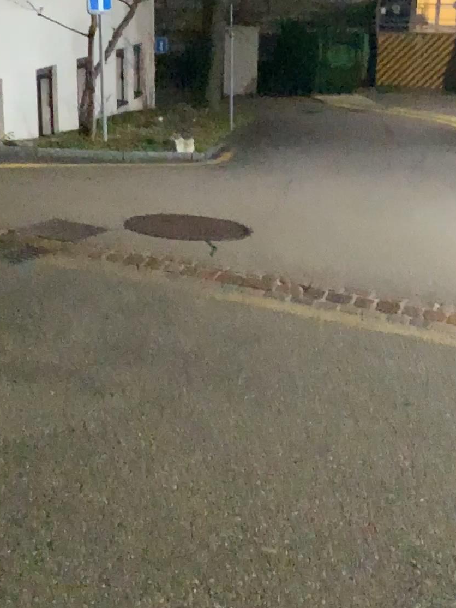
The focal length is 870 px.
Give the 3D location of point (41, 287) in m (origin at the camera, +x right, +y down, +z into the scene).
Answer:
(-1.07, -0.10, 5.05)

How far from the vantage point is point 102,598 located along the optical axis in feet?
8.36

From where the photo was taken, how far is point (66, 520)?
2890mm

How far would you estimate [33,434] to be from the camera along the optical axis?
3.41m

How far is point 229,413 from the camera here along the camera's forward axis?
145 inches

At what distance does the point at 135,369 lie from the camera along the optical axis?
13.3ft

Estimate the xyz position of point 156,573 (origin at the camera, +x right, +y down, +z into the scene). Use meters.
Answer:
(-0.21, 0.78, 2.66)

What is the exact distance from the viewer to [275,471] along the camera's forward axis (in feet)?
10.7

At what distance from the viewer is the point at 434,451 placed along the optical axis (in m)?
3.45

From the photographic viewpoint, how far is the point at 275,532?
2896 millimetres

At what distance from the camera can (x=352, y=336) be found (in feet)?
15.1

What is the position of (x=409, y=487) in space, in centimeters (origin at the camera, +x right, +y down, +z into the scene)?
(65, 65, 319)
